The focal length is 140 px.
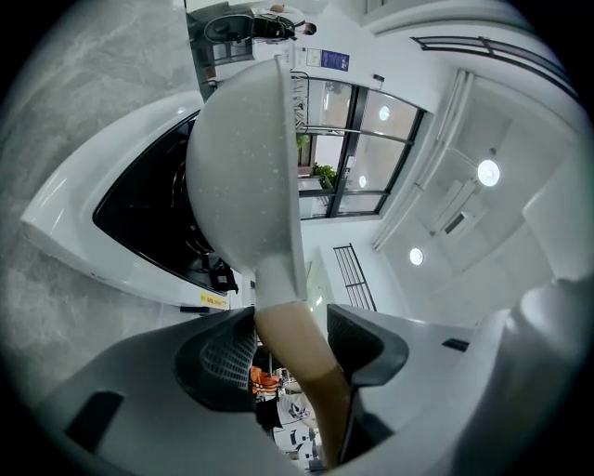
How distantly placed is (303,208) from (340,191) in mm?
961

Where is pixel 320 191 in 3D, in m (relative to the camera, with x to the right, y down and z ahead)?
(0.601, -1.040, 3.023)

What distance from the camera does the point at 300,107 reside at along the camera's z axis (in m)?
1.502

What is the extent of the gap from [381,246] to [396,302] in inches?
75.81

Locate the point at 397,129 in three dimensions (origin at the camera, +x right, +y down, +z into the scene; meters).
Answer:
(2.070, -2.150, 1.994)

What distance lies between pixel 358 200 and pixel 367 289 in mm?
2515

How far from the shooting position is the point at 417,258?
2852 mm

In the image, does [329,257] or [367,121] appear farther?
[329,257]

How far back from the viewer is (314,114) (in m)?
1.801

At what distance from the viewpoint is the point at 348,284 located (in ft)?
12.206

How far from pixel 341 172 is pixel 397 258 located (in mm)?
3310

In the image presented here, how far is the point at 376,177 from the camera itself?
2953 millimetres

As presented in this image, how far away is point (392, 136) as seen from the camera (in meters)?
2.108

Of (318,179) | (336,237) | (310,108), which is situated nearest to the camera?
(310,108)

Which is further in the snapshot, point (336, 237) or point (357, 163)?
point (336, 237)

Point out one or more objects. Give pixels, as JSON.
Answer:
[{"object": "handle", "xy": [302, 363]}]

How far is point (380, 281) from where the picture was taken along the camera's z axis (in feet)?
12.304

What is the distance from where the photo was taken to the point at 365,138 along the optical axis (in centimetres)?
220.2
